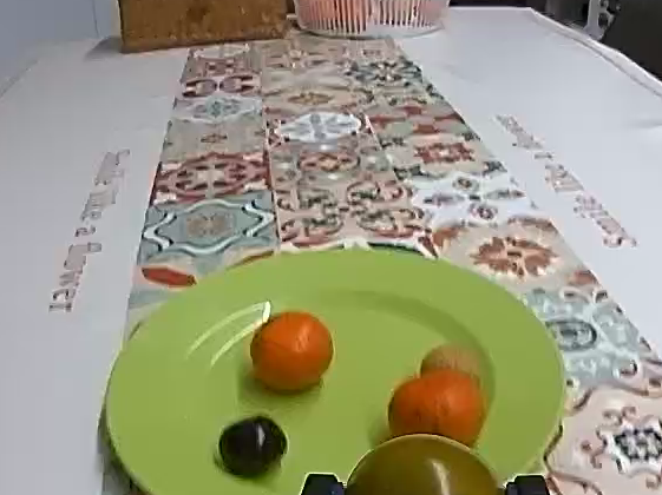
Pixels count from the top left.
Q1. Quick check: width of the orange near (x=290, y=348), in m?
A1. 0.038m

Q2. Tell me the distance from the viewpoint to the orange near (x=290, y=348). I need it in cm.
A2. 33.2cm

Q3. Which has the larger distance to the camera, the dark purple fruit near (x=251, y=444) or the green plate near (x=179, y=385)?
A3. the green plate

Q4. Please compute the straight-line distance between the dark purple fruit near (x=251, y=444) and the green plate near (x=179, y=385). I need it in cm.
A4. 6.9cm

